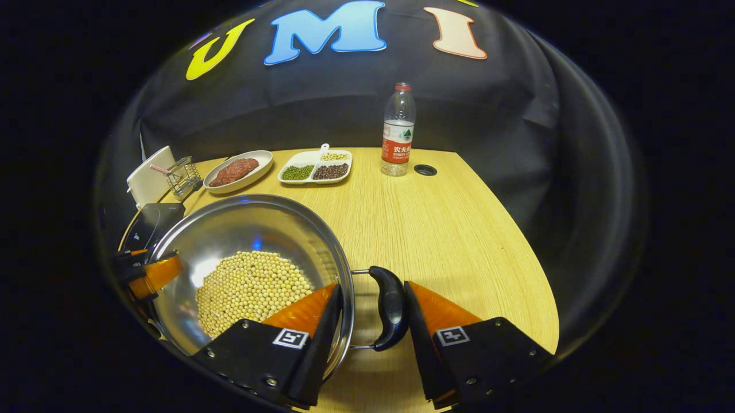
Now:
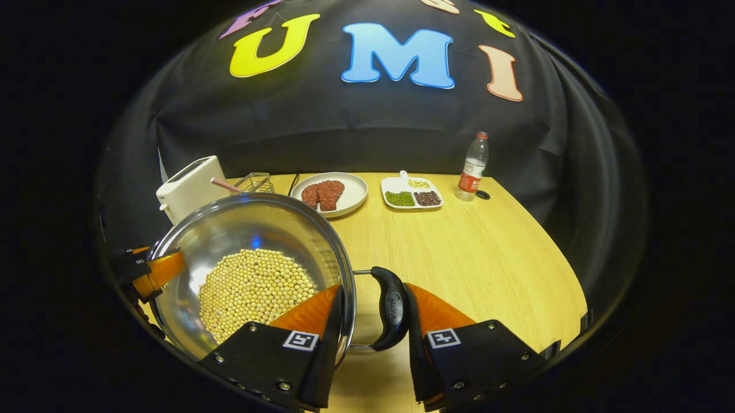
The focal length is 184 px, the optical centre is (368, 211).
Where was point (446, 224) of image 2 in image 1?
[336, 203]
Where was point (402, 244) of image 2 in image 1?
hidden
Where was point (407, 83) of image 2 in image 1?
[328, 53]
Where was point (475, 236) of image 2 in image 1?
[373, 221]
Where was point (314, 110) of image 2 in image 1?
[242, 95]
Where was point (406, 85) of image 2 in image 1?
[328, 55]
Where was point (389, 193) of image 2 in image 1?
[292, 167]
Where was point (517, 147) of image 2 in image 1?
[486, 114]
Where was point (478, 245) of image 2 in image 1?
[367, 235]
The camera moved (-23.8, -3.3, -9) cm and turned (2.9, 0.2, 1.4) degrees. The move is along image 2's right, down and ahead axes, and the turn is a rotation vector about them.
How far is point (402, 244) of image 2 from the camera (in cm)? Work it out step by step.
In image 1: hidden, so can't triangulate
Estimated depth ≈ 35.6 cm
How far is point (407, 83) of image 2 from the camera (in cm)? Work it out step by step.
In image 1: (328, 53)
Lens distortion: too large to triangulate
Estimated depth ≈ 41.3 cm
